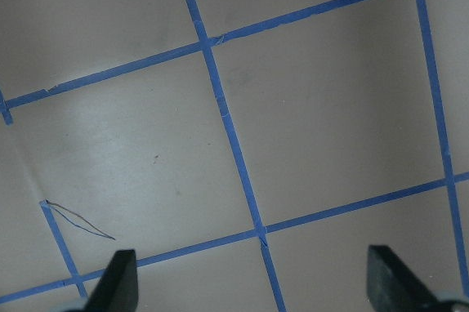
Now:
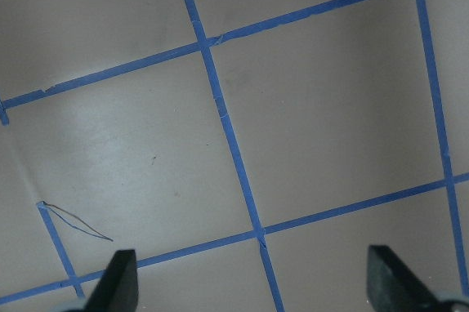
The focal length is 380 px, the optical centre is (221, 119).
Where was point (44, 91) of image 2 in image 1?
[47, 90]
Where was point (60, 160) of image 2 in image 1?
[63, 159]
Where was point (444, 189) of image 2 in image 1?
[444, 188]
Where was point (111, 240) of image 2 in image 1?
[113, 239]
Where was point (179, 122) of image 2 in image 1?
[181, 122]
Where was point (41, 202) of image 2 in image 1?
[44, 201]
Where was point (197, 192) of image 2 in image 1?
[198, 191]
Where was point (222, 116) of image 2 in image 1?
[224, 115]
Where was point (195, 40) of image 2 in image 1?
[197, 40]
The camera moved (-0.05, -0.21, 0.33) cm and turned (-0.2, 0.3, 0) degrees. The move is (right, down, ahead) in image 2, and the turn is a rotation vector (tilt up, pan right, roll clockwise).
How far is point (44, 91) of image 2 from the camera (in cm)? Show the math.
Match in image 1: (47, 90)
Lens distortion: small
Corrected for the turn = (47, 90) rotated by (0.2, -0.3, 0) degrees = (45, 89)
Parallax in y = 89 - 91 = -2 px, too small to triangulate
Estimated depth ~ 43.2 cm
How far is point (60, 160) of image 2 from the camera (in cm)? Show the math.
Match in image 1: (63, 159)
Lens distortion: small
Corrected for the turn = (63, 159) rotated by (0.2, -0.3, 0) degrees = (61, 158)
Parallax in y = 158 - 160 = -2 px, too small to triangulate
Estimated depth ~ 45.2 cm
